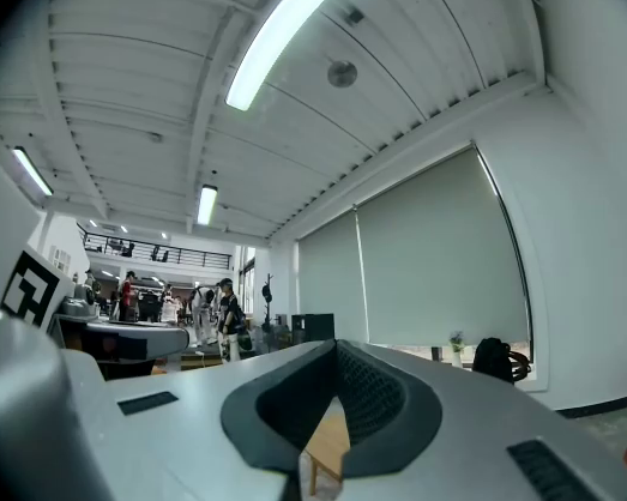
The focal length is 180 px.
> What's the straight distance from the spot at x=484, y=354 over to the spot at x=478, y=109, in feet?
7.0 ft
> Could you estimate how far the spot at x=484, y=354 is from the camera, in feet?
2.9 ft
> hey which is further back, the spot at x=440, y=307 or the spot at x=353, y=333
The spot at x=353, y=333
